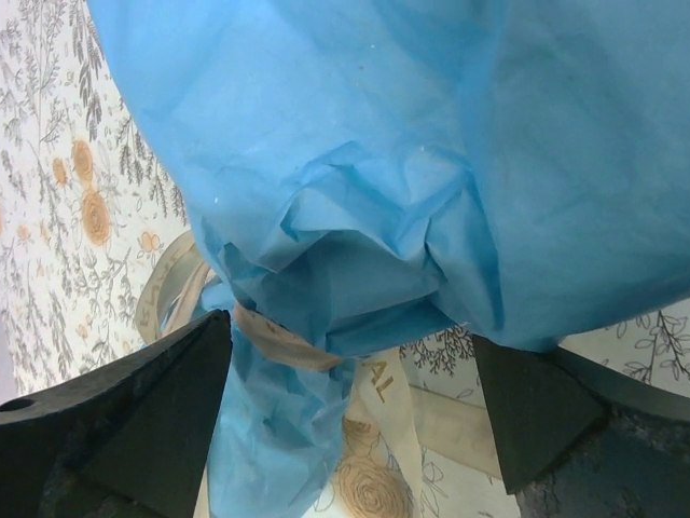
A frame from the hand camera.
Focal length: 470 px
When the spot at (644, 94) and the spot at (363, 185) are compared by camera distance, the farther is the spot at (363, 185).
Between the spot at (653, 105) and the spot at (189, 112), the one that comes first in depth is the spot at (653, 105).
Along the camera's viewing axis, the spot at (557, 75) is 0.070 m out.
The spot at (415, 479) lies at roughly 0.200 m from the camera.
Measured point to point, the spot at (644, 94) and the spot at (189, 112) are 0.090 m apart.
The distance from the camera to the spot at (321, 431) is 0.159 m.
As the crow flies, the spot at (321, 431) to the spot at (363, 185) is 0.099 m.
